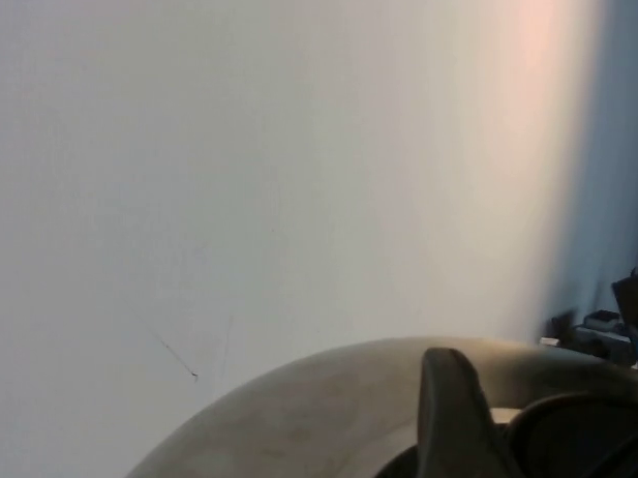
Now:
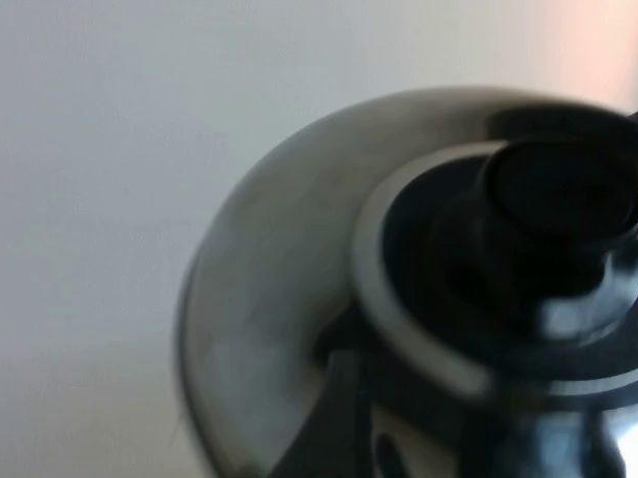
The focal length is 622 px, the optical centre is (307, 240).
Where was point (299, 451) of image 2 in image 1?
on the gripper
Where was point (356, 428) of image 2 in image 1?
on the gripper
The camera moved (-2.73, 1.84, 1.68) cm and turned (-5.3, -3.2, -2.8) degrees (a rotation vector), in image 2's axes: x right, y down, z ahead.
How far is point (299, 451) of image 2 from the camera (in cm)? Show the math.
In image 1: it moves with the camera, so can't triangulate
Depth by eye: about 7.7 cm
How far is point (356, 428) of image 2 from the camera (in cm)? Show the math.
In image 1: it moves with the camera, so can't triangulate
Depth by eye: about 8.2 cm
